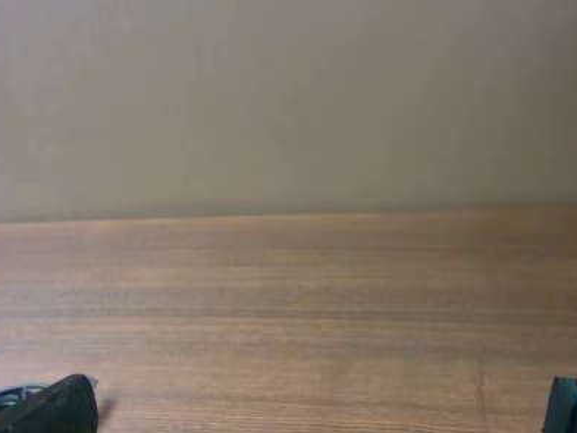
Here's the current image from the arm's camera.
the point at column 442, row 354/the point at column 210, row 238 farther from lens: the point at column 210, row 238
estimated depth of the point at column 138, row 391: 0.370 metres
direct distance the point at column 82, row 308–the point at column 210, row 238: 0.170 metres
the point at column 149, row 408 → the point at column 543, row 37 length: 0.543 metres
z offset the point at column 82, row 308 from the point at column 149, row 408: 0.137 metres
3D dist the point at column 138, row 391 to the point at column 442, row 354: 0.236 metres
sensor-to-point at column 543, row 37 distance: 0.515 metres
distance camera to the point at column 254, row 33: 0.570 metres
